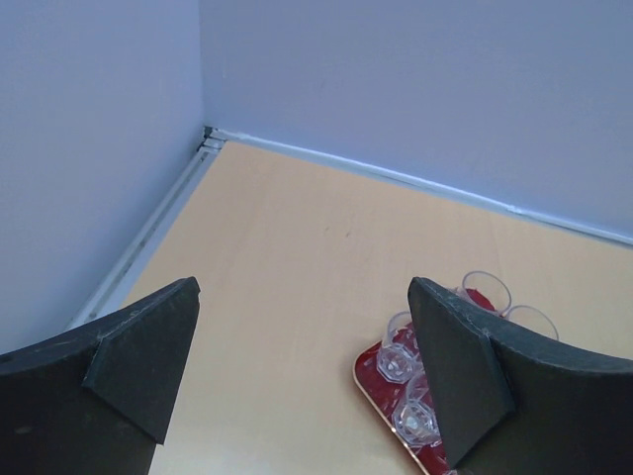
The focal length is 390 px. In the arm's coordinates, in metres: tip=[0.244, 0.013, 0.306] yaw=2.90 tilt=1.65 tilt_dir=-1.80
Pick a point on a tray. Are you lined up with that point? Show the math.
Tray: pixel (368, 368)
Spot straight below the gripper: below the image
Gap right in the image ~ 0.114 m
Gap up in the image ~ 0.114 m
Image right, in the arm's axes = (cos(yaw), sin(yaw)) = (cos(2.90), sin(2.90)) = (-0.971, 0.239)
Image up, in the arm's axes = (-sin(yaw), cos(yaw)) = (-0.239, -0.971)
Move = gap right * image right + gap up * image up = 0.114 * (-0.971, 0.239) + 0.114 * (-0.239, -0.971) = (-0.138, -0.083) m
Goal = tip + move = (0.244, 0.013) + (-0.138, -0.083) = (0.106, -0.070) m
Length of the move = sqrt((-0.138)**2 + (-0.083)**2) = 0.161 m
Lined up (within 0.02 m)? 0.161 >= 0.02, so no
